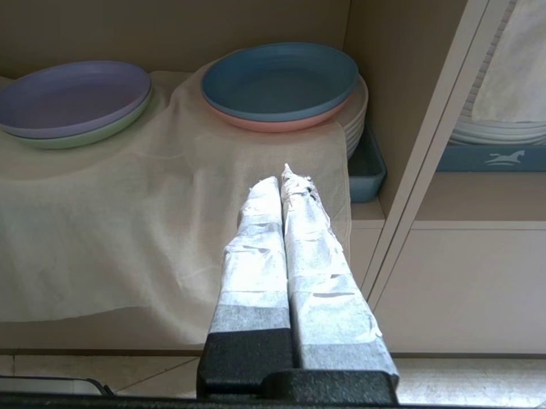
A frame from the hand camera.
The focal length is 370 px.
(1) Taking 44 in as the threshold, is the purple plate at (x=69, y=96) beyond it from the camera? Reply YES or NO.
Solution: NO
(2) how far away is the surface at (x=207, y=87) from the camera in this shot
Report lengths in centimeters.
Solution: 45.8
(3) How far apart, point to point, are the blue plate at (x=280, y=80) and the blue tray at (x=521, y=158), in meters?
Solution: 0.338
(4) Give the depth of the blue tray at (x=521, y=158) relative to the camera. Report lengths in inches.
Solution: 19.9
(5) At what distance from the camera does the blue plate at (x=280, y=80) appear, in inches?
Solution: 20.0
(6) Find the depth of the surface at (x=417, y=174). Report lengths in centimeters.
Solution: 39.1
